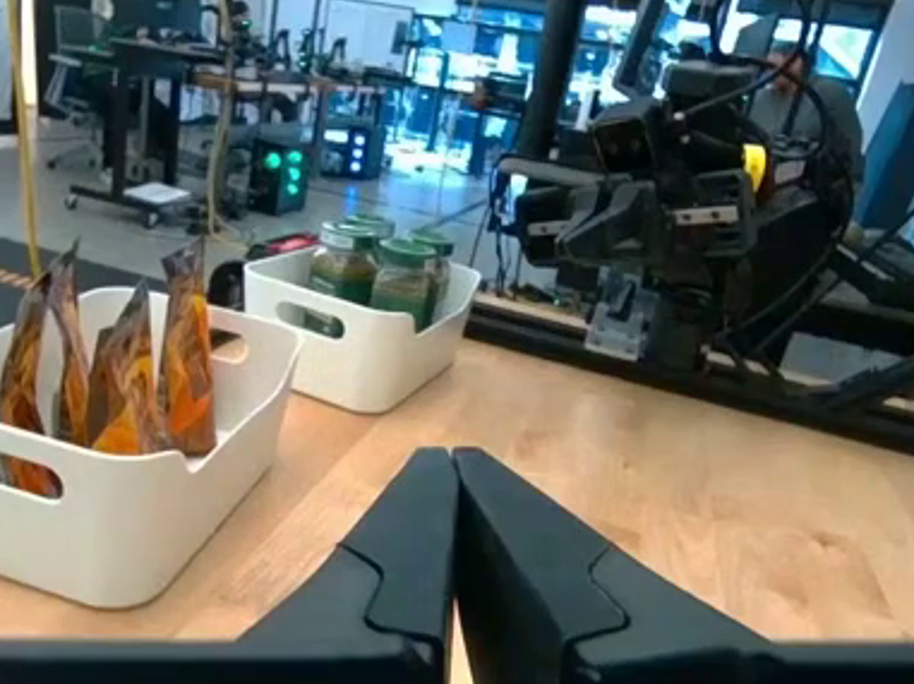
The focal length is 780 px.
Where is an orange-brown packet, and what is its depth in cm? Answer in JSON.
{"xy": [188, 342], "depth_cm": 43.6}
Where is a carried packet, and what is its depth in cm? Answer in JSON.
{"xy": [123, 406], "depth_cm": 32.6}
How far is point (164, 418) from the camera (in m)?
0.432
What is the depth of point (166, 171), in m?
4.825
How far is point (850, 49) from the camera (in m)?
4.609
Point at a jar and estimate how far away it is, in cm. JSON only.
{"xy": [401, 289], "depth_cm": 60.2}
